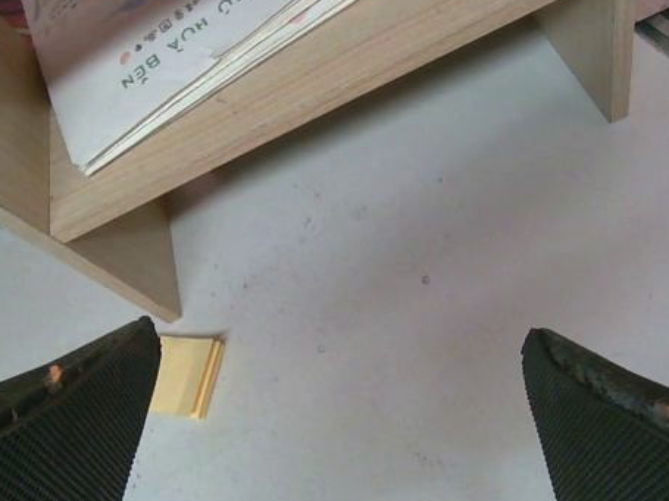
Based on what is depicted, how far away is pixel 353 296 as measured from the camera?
37.0cm

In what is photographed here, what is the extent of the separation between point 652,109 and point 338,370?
249mm

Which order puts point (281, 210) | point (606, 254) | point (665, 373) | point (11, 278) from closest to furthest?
point (665, 373) < point (606, 254) < point (281, 210) < point (11, 278)

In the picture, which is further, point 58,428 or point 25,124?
point 25,124

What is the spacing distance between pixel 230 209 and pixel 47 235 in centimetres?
15.3

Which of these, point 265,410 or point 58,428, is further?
point 265,410

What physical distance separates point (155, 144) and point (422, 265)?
0.171m

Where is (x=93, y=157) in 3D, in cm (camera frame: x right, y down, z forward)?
(-12.8, -4.9, 31.2)

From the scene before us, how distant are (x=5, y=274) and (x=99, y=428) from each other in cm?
45.9

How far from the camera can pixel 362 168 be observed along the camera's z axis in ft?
1.361

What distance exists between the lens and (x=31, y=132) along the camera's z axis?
337 mm

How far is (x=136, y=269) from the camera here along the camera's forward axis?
0.382 meters

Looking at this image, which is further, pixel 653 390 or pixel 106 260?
pixel 106 260

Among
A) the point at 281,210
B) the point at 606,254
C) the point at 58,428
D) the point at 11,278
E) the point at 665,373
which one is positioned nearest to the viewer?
the point at 58,428

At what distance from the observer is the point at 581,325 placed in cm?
31.0

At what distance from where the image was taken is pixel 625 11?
28.6cm

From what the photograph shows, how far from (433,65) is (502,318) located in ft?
0.681

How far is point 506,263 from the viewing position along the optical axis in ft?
1.123

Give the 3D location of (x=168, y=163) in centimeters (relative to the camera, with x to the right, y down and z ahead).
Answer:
(-8.6, -4.5, 30.5)

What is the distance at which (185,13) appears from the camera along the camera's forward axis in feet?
1.062

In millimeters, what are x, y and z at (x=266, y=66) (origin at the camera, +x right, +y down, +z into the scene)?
(-35, -96, 309)

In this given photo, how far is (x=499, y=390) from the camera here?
0.310 m

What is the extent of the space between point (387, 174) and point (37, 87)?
22.9cm
